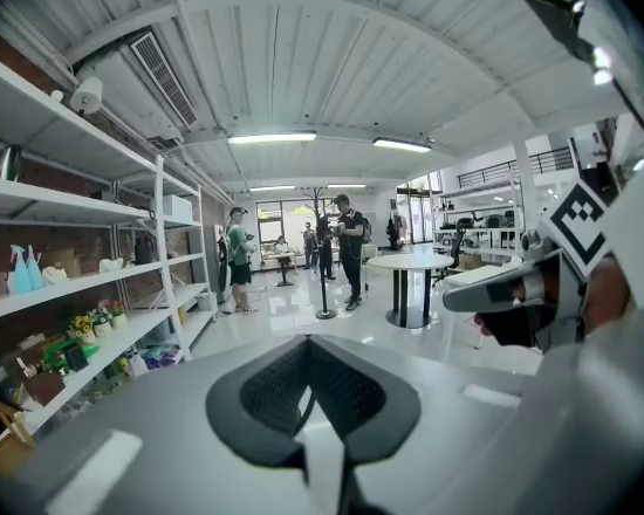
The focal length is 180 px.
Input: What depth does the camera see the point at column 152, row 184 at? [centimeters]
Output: 132.5 centimeters
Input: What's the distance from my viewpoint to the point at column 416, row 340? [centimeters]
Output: 158.6 centimeters
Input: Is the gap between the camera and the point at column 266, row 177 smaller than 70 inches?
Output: No
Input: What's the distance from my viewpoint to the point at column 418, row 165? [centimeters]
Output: 435.2 centimeters
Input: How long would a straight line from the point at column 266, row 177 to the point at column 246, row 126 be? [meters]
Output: 1.885 meters
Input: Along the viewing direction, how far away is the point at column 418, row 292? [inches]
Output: 113.6 inches
